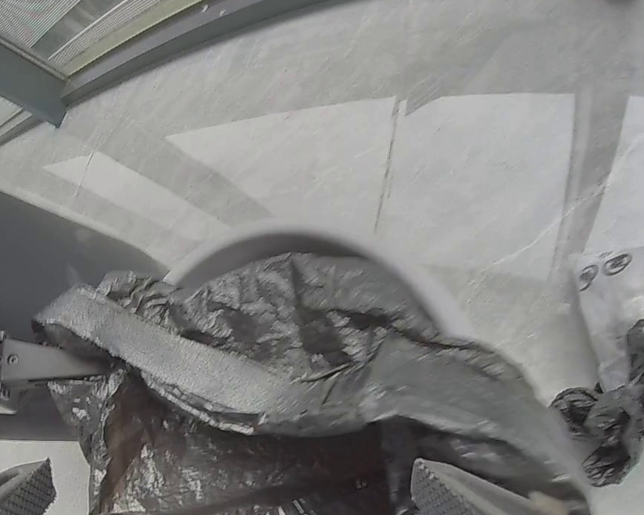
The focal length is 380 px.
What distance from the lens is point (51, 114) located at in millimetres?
1055

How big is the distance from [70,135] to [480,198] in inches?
45.28

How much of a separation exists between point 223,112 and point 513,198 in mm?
490

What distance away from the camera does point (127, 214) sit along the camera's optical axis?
69.4 cm

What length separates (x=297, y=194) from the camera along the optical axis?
51.5 cm

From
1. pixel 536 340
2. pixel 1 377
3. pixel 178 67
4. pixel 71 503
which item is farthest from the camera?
pixel 178 67

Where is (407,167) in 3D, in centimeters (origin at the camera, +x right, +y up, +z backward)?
(10.3, 10.5, -45.5)

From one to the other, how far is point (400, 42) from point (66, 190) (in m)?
0.900

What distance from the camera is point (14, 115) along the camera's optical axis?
1.399 m

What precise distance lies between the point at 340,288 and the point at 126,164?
0.752 metres

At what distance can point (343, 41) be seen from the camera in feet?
1.868

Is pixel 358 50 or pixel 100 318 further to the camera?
pixel 358 50

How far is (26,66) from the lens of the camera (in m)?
0.936

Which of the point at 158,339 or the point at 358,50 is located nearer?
the point at 158,339

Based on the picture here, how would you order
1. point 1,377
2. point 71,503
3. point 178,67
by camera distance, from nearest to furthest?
point 1,377 → point 71,503 → point 178,67

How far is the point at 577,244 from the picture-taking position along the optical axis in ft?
1.143

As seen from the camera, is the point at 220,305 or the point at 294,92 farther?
the point at 294,92

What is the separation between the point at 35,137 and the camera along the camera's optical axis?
3.945ft

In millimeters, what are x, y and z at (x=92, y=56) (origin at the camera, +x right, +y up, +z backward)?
(-664, 634, -952)

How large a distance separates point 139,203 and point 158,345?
1.964ft

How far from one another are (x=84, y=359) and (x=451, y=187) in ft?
1.279

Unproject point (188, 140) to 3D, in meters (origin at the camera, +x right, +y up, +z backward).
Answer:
(-0.242, 0.222, -0.670)

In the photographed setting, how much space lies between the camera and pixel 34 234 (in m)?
0.321
